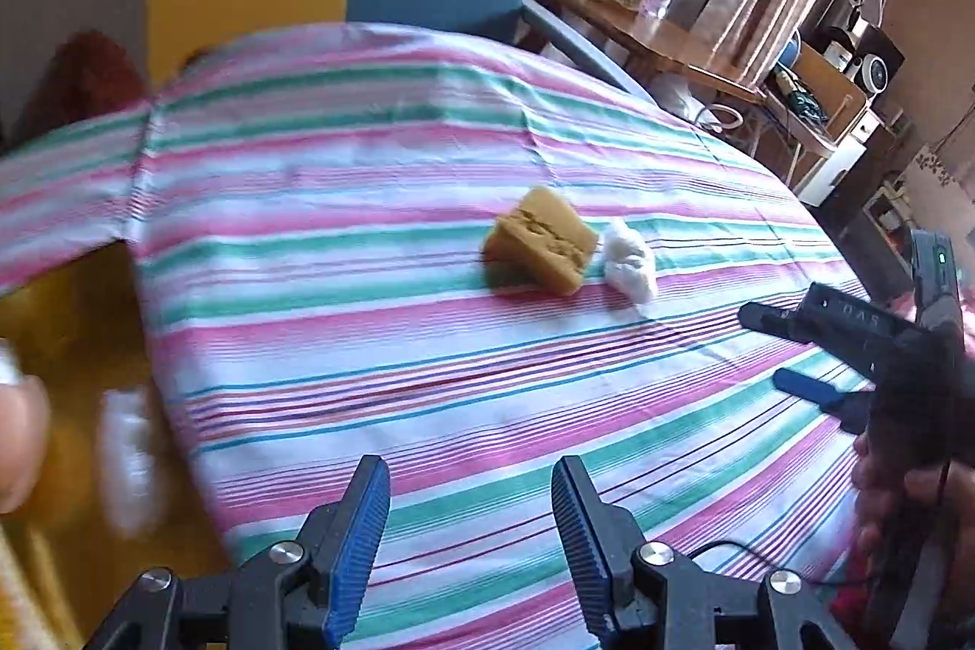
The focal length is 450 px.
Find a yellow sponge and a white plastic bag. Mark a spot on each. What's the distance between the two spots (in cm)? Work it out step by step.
Yellow sponge: at (543, 235), depth: about 29.6 cm
White plastic bag: at (133, 491), depth: about 13.7 cm
Difference across the image: about 22.6 cm
Depth difference = 29.6 - 13.7 = 15.9 cm
Straight-line distance = sqrt(difference across the image^2 + depth difference^2) = sqrt(22.6^2 + 15.9^2) = 27.6 cm
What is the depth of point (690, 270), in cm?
37.7
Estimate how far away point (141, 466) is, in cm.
14.3
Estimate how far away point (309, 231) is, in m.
0.282
